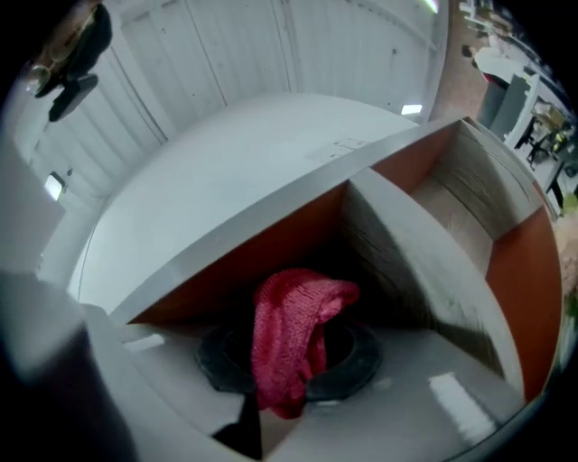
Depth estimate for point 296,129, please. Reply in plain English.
Along the camera's viewing axis, point 296,129 is 377 millimeters out.
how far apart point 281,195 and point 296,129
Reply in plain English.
Point 281,195 and point 296,129 sit about 452 millimeters from each other.
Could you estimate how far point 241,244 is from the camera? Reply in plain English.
The estimated depth of point 241,244 from the camera is 41 millimeters.
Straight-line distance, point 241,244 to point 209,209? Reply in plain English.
Taking depth into account, point 241,244 and point 209,209 are 268 millimeters apart.
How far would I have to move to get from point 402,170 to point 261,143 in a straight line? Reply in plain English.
The actual distance between point 402,170 and point 261,143 is close to 395 millimeters.
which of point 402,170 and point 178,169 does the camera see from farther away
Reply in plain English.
In terms of distance to the camera, between point 402,170 and point 178,169 the larger belongs to point 178,169.
